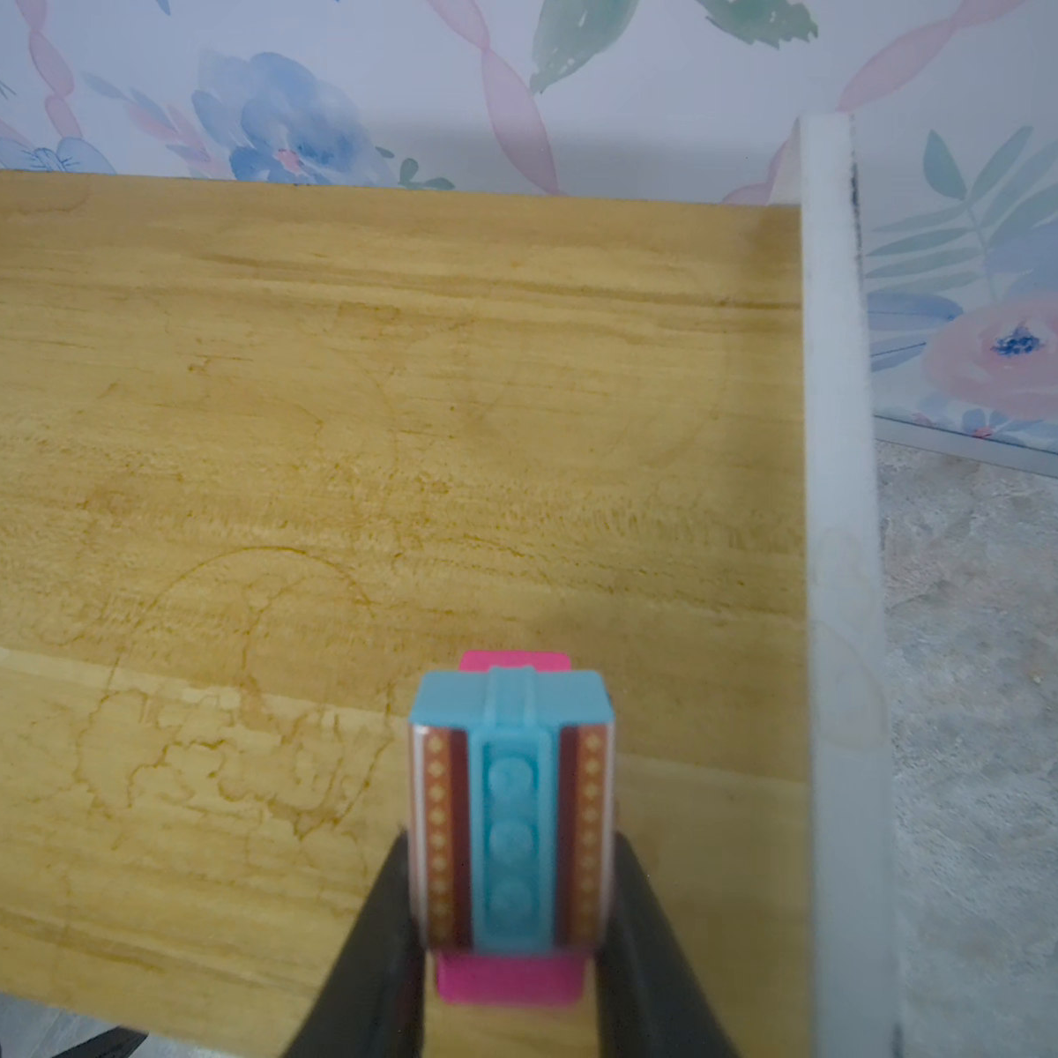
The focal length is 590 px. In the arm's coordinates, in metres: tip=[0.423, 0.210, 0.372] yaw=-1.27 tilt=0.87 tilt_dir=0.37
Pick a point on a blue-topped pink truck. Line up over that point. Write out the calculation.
Blue-topped pink truck: at (511, 805)
Where the gripper would land: (500, 866)
Gap right in the image ≈ 0.004 m
Gap up in the image ≈ 0.008 m
Image right, in the arm's axes = (cos(yaw), sin(yaw)) = (cos(-1.27), sin(-1.27)) = (0.296, -0.955)
Image up, in the arm's axes = (-sin(yaw), cos(yaw)) = (0.955, 0.296)
Move = gap right * image right + gap up * image up = 0.004 * (0.296, -0.955) + 0.008 * (0.955, 0.296) = (0.009, -0.001) m
Target = tip + move = (0.423, 0.210) + (0.009, -0.001) = (0.432, 0.209) m
Distance to move = sqrt(0.009^2 + (-0.001)^2) = 0.009 m
Lined up before the move (within 0.02 m)? 0.009 < 0.02, so yes
